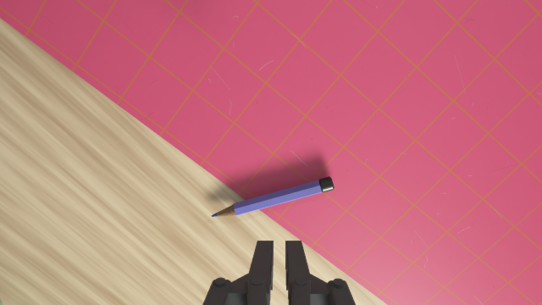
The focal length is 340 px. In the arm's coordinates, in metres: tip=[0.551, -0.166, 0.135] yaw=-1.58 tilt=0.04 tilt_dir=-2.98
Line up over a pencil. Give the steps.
Pencil: at (278, 197)
Spot straight below the gripper: (279, 200)
Gap right in the picture ≈ 0.000 m
Gap up in the picture ≈ 0.002 m
Picture right, in the arm's axes = (cos(yaw), sin(yaw)) = (cos(-1.58), sin(-1.58)) = (-0.009, -1.000)
Picture up, in the arm's axes = (-sin(yaw), cos(yaw)) = (1.000, -0.009)
Move = gap right × picture right + gap up × picture up = 0.000 × (-0.009, -1.000) + 0.002 × (1.000, -0.009) = (0.002, 0.000) m
Target = tip + move = (0.551, -0.166) + (0.002, 0.000) = (0.553, -0.166) m
Length of the move = √(0.002² + 0.000²) = 0.002 m
Lined up to begin with (within 0.02 m)? 0.002 < 0.02, so yes
